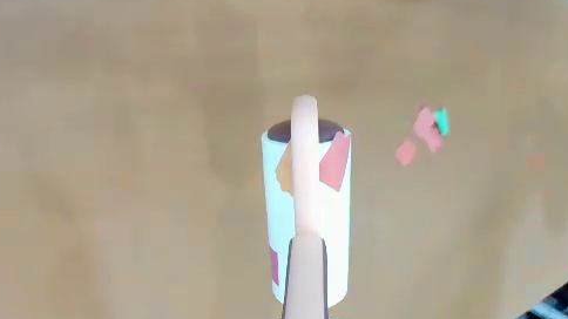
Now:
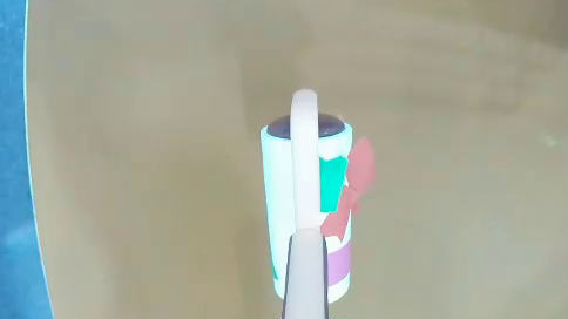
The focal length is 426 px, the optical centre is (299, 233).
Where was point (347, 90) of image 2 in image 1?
[134, 126]
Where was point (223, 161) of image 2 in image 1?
[4, 251]
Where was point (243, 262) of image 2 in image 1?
out of view
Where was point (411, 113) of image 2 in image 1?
[224, 134]
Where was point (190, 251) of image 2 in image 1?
out of view
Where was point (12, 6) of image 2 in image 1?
out of view
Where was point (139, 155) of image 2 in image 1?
out of view
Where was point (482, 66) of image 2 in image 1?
[312, 53]
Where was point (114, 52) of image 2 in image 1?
out of view
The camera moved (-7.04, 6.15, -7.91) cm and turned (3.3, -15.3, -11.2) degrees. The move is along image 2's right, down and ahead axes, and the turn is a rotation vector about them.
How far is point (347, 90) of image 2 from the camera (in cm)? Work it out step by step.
Same point in image 1: (134, 126)
Lens distortion: too large to triangulate
Estimated depth ≈ 38.9 cm
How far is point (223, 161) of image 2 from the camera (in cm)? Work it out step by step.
Same point in image 1: (4, 251)
Lens distortion: too large to triangulate
Estimated depth ≈ 38.5 cm
